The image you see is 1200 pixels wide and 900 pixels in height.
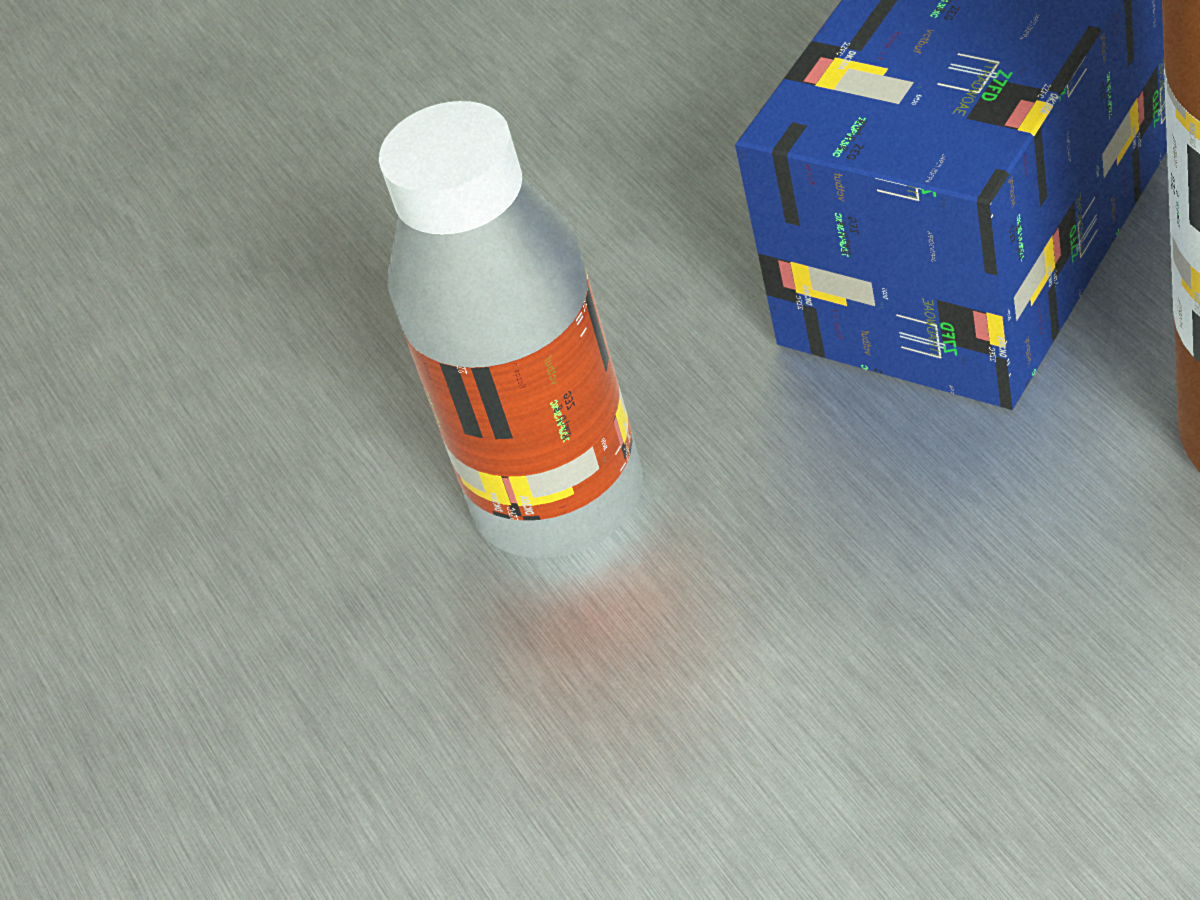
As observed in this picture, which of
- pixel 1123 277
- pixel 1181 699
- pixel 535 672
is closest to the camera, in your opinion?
pixel 1181 699

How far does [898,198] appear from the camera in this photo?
1.898 feet

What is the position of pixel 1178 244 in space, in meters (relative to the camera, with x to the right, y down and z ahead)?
(0.130, -0.046, 0.544)

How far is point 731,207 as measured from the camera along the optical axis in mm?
688

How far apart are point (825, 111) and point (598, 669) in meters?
0.147

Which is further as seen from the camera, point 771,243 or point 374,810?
point 771,243

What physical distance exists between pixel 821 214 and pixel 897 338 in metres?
0.042

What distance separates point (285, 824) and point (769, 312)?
19.2cm

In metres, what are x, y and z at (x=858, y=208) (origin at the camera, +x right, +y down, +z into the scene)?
(0.063, -0.059, 0.589)

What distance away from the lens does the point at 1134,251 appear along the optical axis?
0.645 m

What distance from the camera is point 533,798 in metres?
0.566

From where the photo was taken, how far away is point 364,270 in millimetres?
701

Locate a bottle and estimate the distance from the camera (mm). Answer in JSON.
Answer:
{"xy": [506, 337], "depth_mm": 557}

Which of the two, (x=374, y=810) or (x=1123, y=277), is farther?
(x=1123, y=277)

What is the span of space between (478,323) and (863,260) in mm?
107

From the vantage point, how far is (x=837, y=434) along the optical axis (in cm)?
62.3

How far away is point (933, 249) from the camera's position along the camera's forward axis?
0.585m

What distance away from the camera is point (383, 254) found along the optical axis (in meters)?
0.704
